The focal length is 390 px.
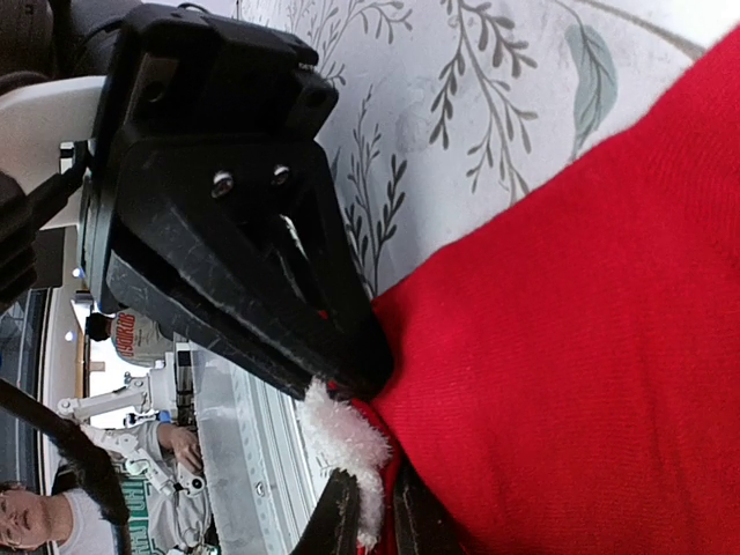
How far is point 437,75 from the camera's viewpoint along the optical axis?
0.305 feet

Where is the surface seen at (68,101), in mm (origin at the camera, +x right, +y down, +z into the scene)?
(-78, -44, 73)

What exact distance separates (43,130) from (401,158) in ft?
0.326

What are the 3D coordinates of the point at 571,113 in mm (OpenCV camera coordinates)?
(36, -29, 61)

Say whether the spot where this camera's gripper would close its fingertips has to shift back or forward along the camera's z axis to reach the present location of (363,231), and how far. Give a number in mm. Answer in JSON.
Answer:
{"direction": "forward", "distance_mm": 31}

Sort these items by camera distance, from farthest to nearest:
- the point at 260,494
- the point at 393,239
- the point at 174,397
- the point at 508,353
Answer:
1. the point at 174,397
2. the point at 260,494
3. the point at 393,239
4. the point at 508,353

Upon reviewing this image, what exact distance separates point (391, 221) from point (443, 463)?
66 millimetres

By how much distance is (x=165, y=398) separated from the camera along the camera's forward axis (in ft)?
2.770

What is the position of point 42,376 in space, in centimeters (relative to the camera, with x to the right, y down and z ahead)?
(-274.3, 84.4, 240.5)

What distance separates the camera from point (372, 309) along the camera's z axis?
10.8 centimetres

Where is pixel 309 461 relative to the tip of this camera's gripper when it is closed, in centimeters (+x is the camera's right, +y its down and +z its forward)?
(-2.9, 3.1, 6.8)

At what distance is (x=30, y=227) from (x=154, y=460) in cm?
104.1

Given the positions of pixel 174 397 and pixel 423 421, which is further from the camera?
pixel 174 397

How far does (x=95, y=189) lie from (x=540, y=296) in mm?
114

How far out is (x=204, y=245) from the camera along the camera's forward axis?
0.078 meters

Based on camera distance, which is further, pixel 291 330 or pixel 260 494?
pixel 260 494

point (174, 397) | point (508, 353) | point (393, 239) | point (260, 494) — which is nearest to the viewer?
point (508, 353)

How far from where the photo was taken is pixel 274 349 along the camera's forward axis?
0.097 meters

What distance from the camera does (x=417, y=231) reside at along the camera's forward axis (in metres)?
0.100

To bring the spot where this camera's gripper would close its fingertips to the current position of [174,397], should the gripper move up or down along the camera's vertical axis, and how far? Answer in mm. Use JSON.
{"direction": "down", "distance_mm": 247}

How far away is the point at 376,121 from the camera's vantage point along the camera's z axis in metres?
0.119

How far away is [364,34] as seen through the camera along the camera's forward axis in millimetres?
128

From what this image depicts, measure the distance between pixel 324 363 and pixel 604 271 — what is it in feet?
0.202

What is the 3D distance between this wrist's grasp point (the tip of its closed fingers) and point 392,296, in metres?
0.048

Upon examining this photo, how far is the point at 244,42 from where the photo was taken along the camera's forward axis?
0.084 m

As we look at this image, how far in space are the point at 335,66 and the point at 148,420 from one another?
3.446 feet
